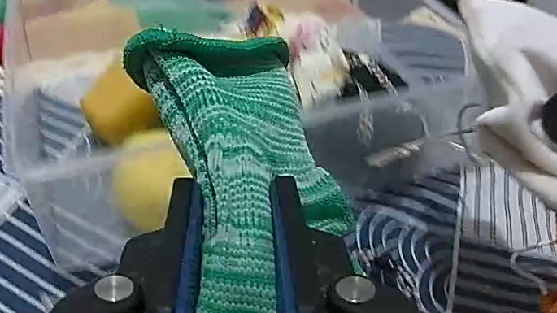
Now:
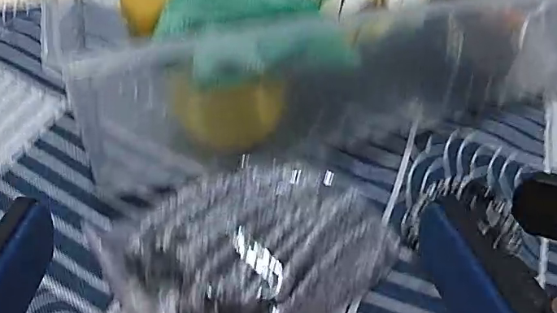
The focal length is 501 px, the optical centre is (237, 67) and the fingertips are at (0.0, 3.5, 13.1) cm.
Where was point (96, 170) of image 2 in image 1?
[52, 250]
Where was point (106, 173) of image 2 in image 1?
[61, 253]
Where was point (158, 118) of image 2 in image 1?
[105, 206]
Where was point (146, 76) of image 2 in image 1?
[97, 173]
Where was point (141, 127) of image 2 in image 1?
[89, 214]
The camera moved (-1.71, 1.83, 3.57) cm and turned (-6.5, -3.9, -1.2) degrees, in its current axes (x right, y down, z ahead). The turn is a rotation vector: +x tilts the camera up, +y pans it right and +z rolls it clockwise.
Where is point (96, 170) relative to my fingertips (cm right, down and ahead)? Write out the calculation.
Same point in image 1: (52, 250)
Lens distortion: too large to triangulate
Depth: about 17.7 cm
Right of the camera: about -5.2 cm
Down from the camera: about 3.8 cm
Offset = (right, down, depth) - fingertips = (-5.2, 3.8, 17.7) - (0.0, 3.5, 13.1) = (-5.2, 0.3, 4.6) cm
Between the fingers? no
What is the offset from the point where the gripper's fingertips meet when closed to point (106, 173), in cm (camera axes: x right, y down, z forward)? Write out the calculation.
Same point in image 1: (61, 253)
Lens distortion: too large to triangulate
Depth: about 18.0 cm
Right of the camera: about -4.9 cm
Down from the camera: about 4.0 cm
Offset = (right, down, depth) - fingertips = (-4.9, 4.0, 18.0) - (0.0, 3.5, 13.1) = (-4.9, 0.5, 4.9) cm
Between the fingers? no
